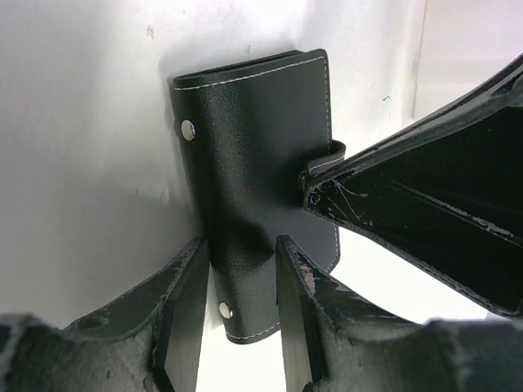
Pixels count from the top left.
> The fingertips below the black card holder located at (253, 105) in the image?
Yes.
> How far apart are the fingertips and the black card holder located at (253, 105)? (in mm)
About 51mm from the black card holder located at (253, 105).
